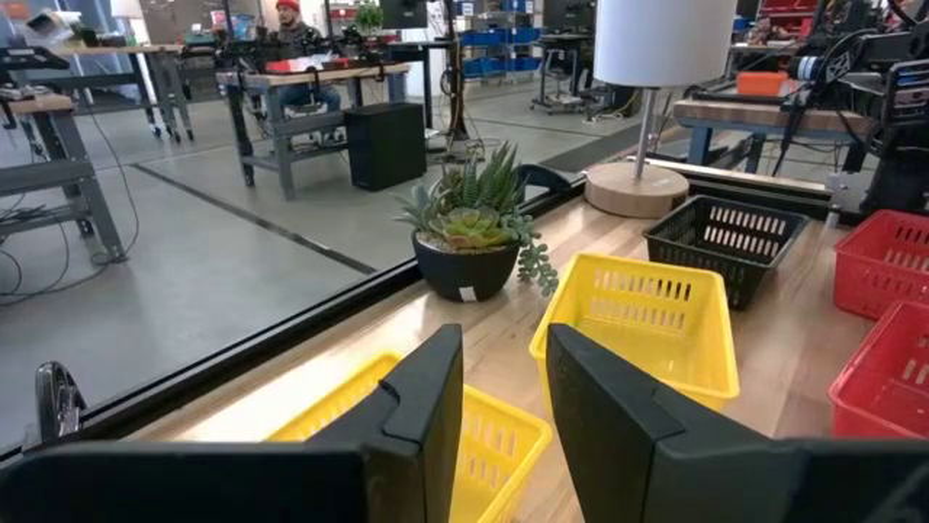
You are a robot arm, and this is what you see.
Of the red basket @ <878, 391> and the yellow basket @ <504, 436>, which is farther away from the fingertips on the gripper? The red basket.
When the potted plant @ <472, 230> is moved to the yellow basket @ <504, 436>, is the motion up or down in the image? Down.
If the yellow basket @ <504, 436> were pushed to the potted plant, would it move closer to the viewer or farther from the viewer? Farther.
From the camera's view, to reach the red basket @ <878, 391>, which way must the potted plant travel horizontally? Right.
